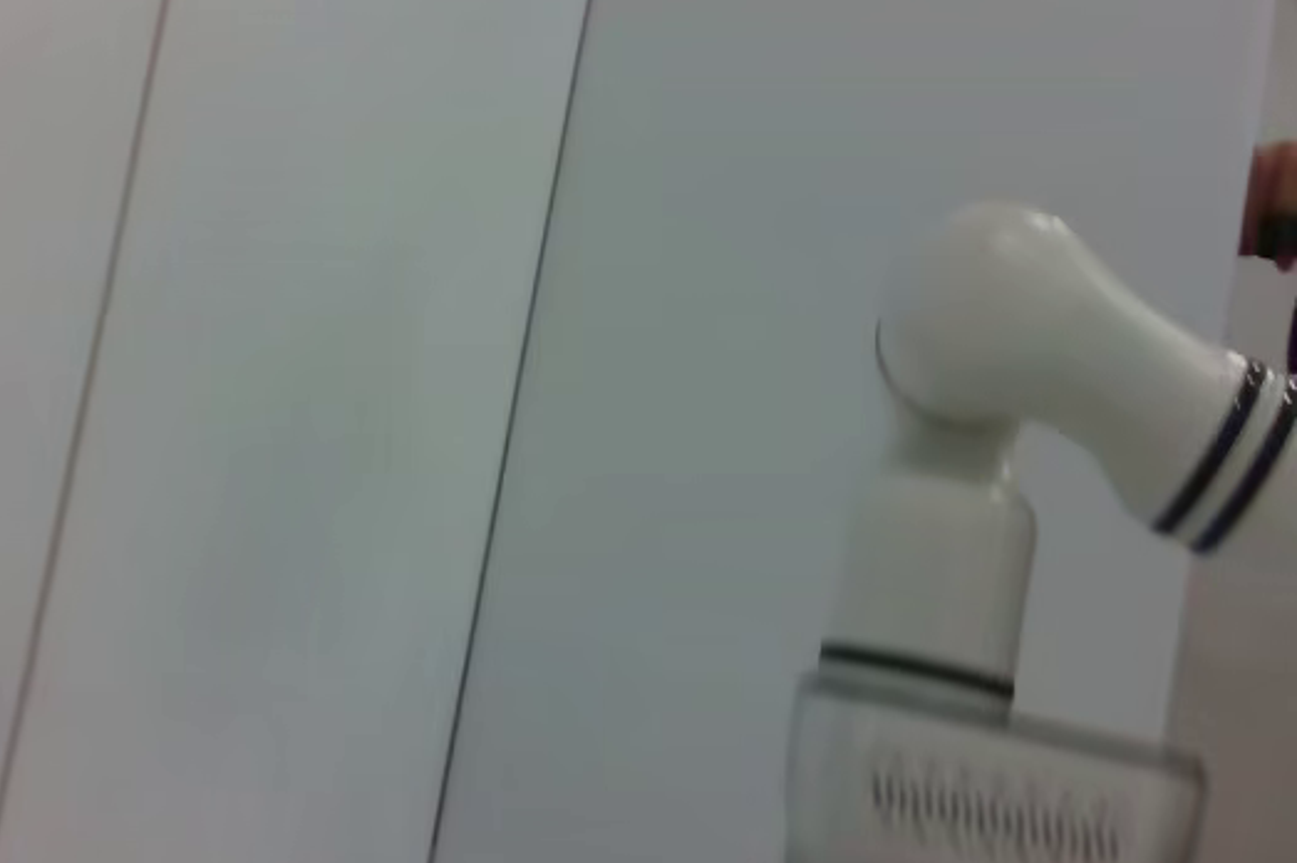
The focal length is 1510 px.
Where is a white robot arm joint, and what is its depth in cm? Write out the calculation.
Position in the image: (1000, 507)
Opposite edges: (917, 661), (972, 425)
Size in the image = √((972 - 917)² + (661 - 425)²) = 242 px
Real size ≈ 9.0 cm
Distance = focal length × real size / size in the image = 1510 × 9.0 / 242 = 56.2 cm
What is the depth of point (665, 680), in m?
0.897
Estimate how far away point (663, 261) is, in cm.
92.8
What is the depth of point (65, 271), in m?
0.564
